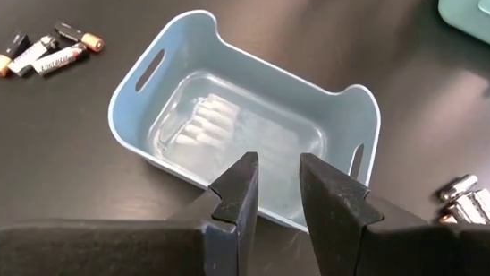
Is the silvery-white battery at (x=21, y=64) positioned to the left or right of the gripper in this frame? Left.
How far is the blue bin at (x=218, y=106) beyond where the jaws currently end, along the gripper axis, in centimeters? 20.1 cm.
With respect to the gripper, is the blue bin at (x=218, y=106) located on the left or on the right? Left.
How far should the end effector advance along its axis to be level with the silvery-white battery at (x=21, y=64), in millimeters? 180 mm.
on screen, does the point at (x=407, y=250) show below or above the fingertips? Below.
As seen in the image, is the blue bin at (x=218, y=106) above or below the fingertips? Above.
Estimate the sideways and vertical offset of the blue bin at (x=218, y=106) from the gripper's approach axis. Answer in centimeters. Left: 4.7 cm; down: 4.0 cm.
